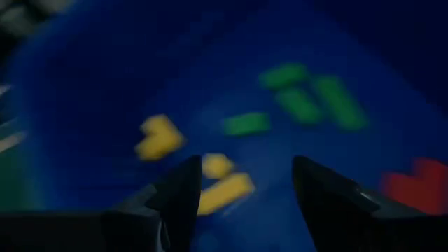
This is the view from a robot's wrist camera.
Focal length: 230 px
Input: With x increasing toward the image's left edge, which of the yellow block at (235, 186) or the red block at (418, 191) has the smaller x?
Output: the red block
Input: If the red block at (418, 191) is pushed straight away from the yellow block at (235, 186), which way does the red block at (418, 191) slide in the image, right or left?
Output: right
